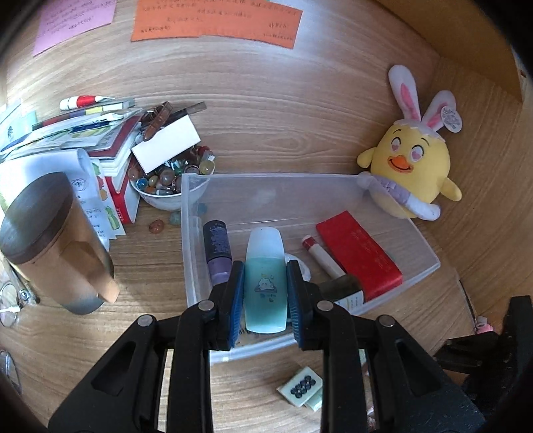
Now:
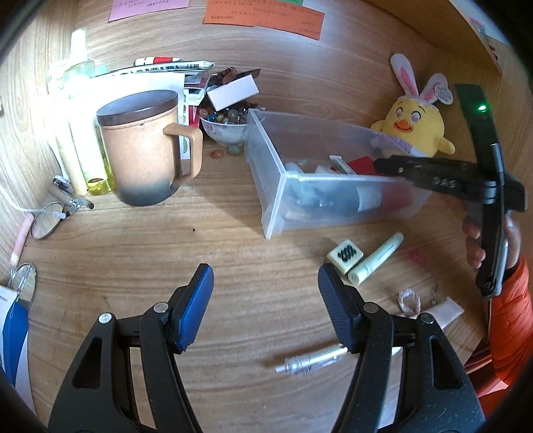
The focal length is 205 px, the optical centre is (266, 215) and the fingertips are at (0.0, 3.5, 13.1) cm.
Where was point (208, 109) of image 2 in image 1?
[138, 168]
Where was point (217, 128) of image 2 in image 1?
[149, 198]
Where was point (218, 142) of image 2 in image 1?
[157, 208]
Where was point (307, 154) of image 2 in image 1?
[263, 220]
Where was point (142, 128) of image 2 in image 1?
[36, 265]
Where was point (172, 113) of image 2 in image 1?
[62, 233]
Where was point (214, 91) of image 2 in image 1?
[140, 146]
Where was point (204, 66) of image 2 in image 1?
[118, 117]
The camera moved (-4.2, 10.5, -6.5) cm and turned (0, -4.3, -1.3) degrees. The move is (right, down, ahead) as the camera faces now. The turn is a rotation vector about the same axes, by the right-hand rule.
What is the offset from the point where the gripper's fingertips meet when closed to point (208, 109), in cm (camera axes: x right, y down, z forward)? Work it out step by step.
In image 1: (138, 168)
Lens distortion: too large to triangulate
Estimated depth ≈ 27.4 cm
Right of the camera ≈ -8.8 cm
Down from the camera ≈ -16.3 cm
From the fingertips = (right, down, depth) − fingertips = (-8.8, -16.3, 27.4) − (0.0, 3.5, 13.1) = (-8.8, -19.8, 14.3) cm
Would the fingertips close on that exact spot? no
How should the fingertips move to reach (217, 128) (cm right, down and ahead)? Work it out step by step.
In image 1: (149, 198)
Lens distortion: too large to triangulate
Estimated depth ≈ 27.3 cm
Right of the camera ≈ -7.2 cm
Down from the camera ≈ -12.6 cm
From the fingertips = (right, down, depth) − fingertips = (-7.2, -12.6, 27.3) − (0.0, 3.5, 13.1) = (-7.2, -16.1, 14.2) cm
Would the fingertips close on that exact spot? no
